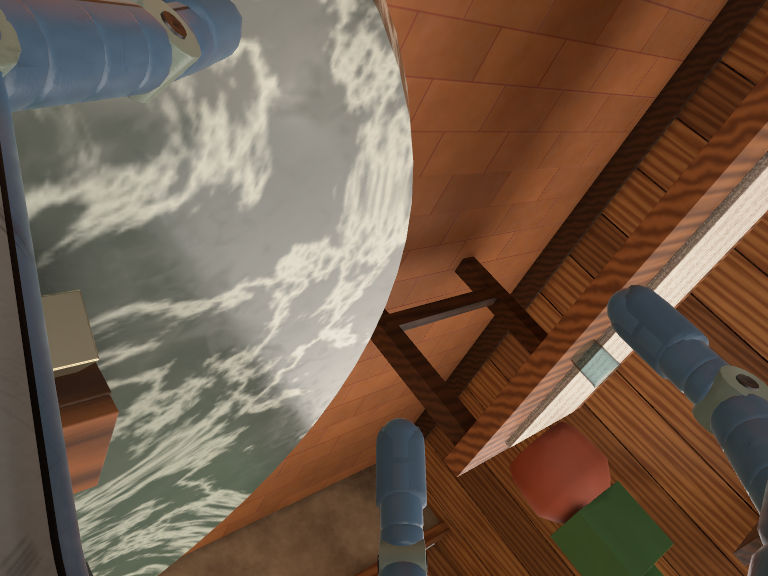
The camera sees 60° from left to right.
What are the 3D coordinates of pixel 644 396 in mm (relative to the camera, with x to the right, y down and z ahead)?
(1258, 524, 3218)

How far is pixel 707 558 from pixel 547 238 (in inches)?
66.48

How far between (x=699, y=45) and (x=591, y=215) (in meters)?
0.861

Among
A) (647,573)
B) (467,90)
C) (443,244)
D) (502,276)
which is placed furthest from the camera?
(502,276)

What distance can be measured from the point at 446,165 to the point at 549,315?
1.513 metres

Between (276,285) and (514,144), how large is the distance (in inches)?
78.76

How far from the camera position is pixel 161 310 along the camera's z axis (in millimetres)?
550

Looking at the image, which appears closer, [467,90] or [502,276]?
[467,90]

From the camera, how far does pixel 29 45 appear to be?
0.241ft

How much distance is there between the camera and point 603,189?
10.415 ft

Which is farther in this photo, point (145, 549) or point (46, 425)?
point (145, 549)

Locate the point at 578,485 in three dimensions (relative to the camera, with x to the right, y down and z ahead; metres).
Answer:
(0.690, 0.701, 2.363)

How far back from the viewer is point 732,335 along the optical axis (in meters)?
2.886

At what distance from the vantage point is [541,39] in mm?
2084

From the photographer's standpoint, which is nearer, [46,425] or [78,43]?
[46,425]

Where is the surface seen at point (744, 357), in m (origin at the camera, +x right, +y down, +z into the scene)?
(1.551, 0.299, 2.866)

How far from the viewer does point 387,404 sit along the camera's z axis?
3.749 meters

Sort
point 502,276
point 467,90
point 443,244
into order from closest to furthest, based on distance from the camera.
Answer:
point 467,90 < point 443,244 < point 502,276

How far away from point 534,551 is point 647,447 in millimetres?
1042

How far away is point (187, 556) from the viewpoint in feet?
11.548

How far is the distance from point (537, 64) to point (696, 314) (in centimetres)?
147.6

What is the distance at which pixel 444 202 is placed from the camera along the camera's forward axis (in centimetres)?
246.3

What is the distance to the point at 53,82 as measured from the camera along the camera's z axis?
7.9cm
